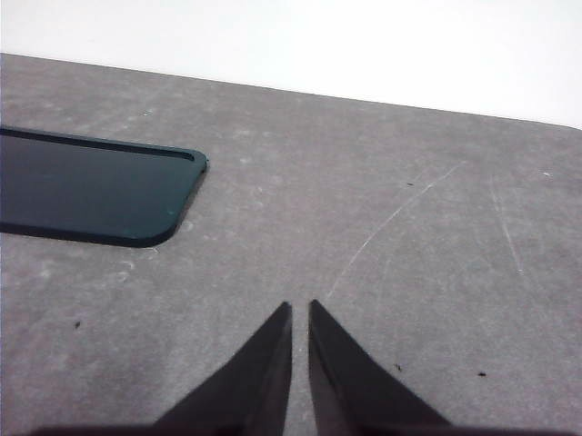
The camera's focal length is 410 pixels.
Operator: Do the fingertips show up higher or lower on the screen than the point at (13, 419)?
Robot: In the 2D image, the fingertips appear higher than the point at (13, 419).
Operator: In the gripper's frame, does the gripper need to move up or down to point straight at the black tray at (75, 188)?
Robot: It's down in the gripper's frame.
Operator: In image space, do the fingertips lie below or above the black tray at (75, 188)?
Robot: The fingertips appear below the black tray at (75, 188) in the photo.
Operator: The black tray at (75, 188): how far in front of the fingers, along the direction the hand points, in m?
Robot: 0.242m more.
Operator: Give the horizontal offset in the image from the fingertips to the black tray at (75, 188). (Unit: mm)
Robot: Something like 195mm to the left.
